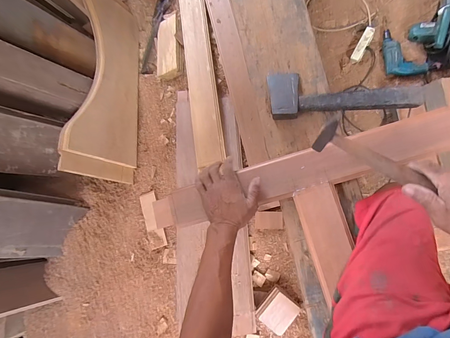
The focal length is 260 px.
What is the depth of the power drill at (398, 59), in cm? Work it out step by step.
Opposite edges: (384, 31), (440, 67)
Actual size ≈ 30.2 cm
Size in pixels = √((440 - 384)² + (67 - 31)²) = 67 px
Depth = focal length · actual size / size in pixels = 260 · 30.2 / 67 = 117.2 cm
